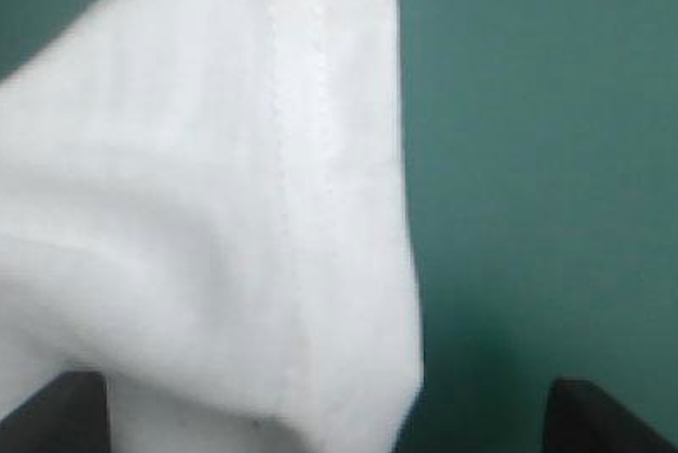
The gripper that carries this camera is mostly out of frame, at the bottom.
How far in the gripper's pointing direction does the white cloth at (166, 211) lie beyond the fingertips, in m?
0.011 metres

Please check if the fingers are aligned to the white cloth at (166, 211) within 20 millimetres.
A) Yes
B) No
B)

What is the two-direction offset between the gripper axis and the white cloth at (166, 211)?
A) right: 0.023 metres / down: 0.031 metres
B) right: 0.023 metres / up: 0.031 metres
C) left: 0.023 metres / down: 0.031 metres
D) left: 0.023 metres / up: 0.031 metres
D)

